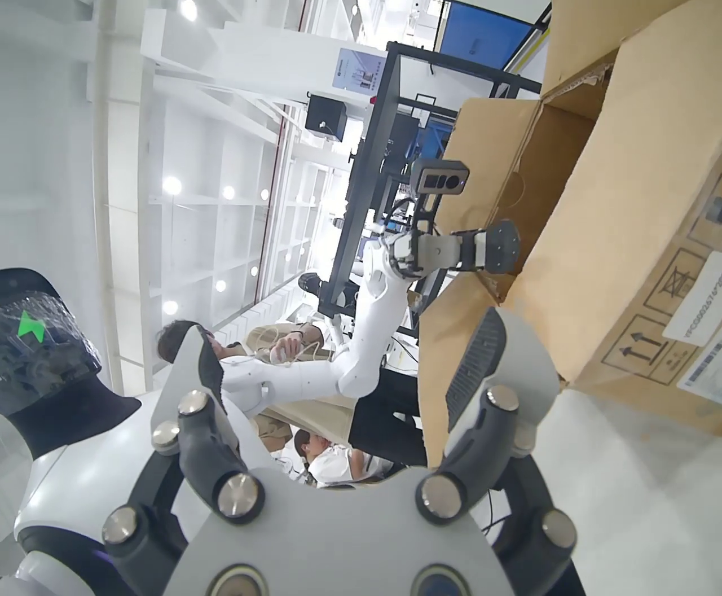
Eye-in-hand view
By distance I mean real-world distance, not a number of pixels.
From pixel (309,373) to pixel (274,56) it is 404 centimetres.
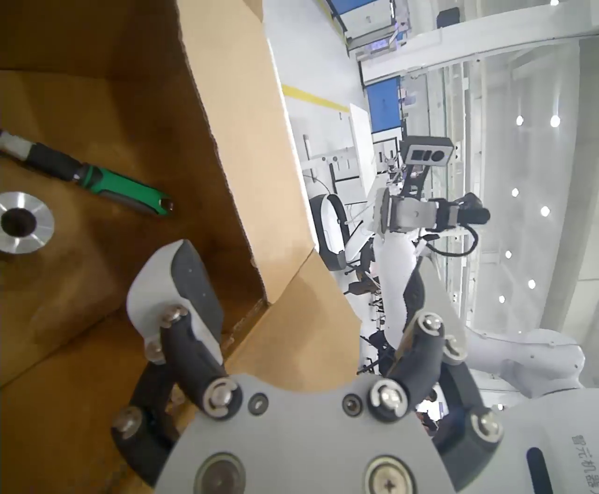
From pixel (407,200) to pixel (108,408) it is 36 centimetres.
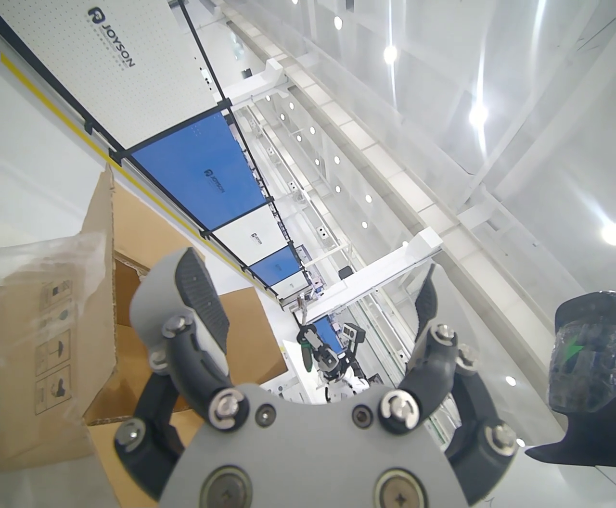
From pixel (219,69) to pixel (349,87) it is 414 centimetres.
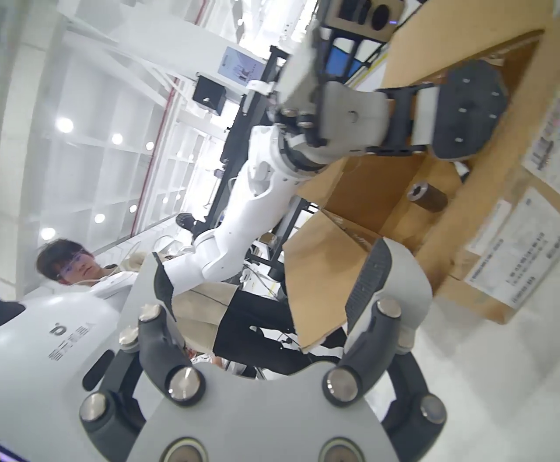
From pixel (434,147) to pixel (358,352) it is 14 centimetres.
